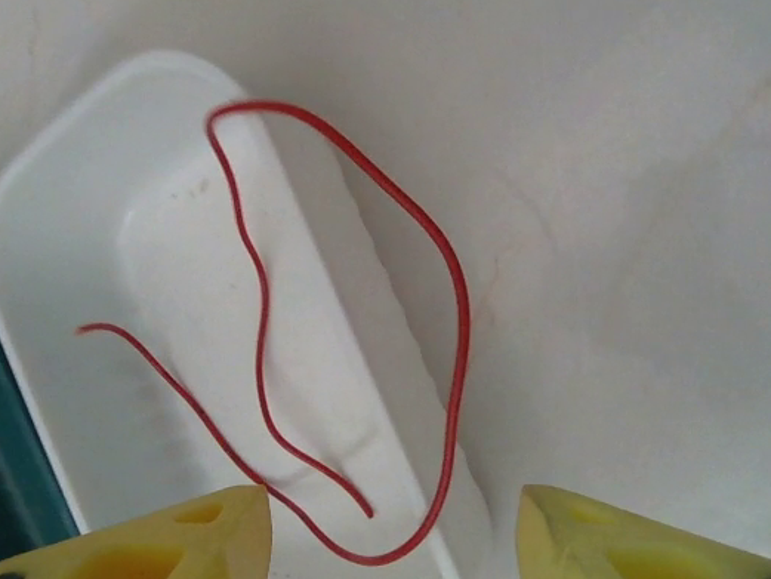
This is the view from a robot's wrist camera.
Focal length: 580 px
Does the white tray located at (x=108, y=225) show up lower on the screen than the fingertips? no
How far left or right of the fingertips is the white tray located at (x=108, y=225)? left by 13.7 cm
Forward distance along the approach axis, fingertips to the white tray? 19.5 cm
